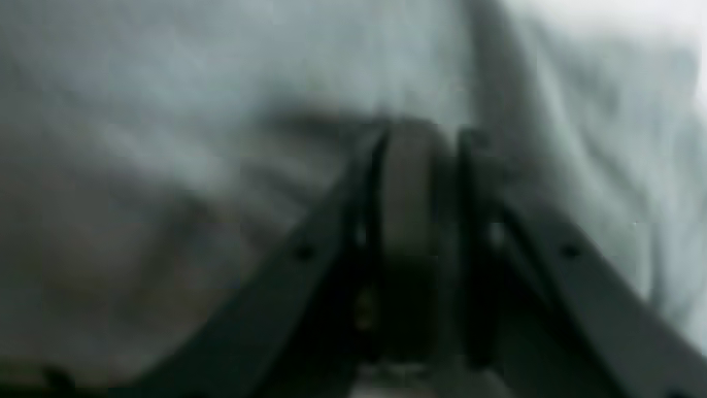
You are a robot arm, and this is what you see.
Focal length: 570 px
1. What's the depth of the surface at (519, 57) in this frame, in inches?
5.6 inches
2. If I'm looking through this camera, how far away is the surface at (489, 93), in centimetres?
14.5 centimetres
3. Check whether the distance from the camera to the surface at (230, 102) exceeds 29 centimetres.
No
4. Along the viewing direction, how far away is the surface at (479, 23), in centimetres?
14.4 centimetres
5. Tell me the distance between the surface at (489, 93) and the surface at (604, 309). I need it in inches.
3.5 inches
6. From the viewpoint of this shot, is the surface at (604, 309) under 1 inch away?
No
